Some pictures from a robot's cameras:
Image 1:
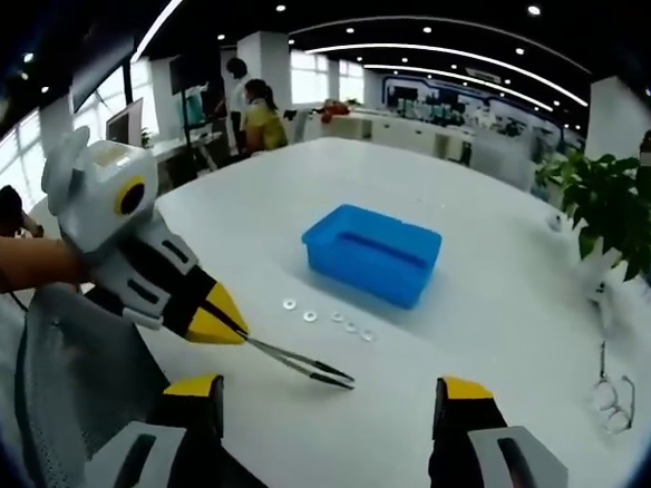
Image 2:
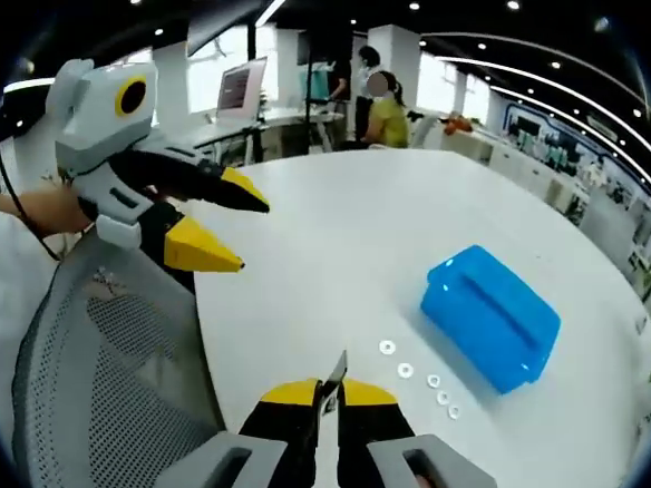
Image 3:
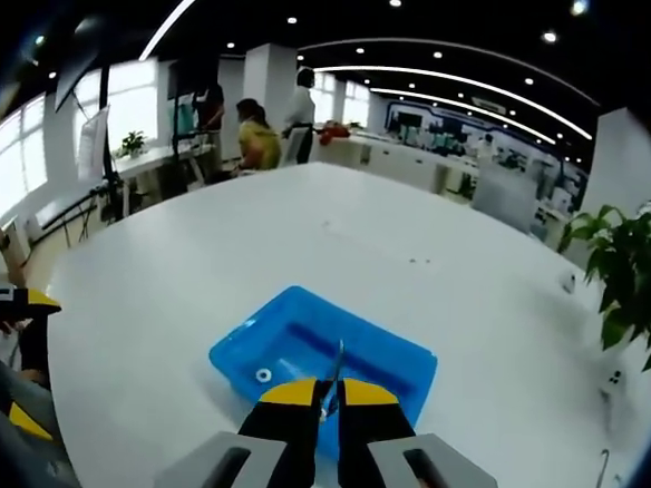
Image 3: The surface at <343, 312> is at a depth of 0.22 m.
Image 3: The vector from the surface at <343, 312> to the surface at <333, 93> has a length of 6.20 m.
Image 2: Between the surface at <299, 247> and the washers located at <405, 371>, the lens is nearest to the washers located at <405, 371>.
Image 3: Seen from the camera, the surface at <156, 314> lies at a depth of 0.25 m.
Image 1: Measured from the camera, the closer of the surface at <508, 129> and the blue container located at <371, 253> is the blue container located at <371, 253>.
